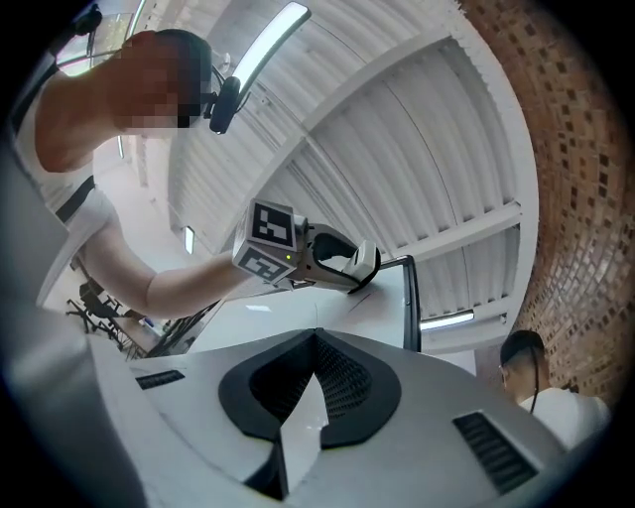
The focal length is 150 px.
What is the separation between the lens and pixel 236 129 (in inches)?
54.46

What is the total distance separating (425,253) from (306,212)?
56.85 inches

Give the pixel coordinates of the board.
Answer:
(298, 313)

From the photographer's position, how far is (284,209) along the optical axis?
19.0 cm

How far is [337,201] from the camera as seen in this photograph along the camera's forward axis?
1578 millimetres

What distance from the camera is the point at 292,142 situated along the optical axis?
3.755 feet

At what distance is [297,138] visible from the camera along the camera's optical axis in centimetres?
110.7

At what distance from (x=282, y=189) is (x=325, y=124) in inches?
34.33

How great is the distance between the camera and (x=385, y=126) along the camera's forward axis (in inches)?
37.97

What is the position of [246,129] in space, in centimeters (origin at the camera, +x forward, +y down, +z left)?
(135.7, -141.0, 78.3)

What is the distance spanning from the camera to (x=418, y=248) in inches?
57.52

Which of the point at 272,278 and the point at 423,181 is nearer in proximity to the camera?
the point at 272,278

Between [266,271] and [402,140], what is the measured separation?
148.5 centimetres

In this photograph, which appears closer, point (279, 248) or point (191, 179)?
point (279, 248)

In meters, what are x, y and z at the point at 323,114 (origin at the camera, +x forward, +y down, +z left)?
(0.935, -1.079, -0.076)

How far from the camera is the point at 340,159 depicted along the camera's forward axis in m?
1.279

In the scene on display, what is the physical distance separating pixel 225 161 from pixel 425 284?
3.307 m

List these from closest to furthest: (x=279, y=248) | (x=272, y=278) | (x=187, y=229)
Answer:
(x=279, y=248)
(x=272, y=278)
(x=187, y=229)
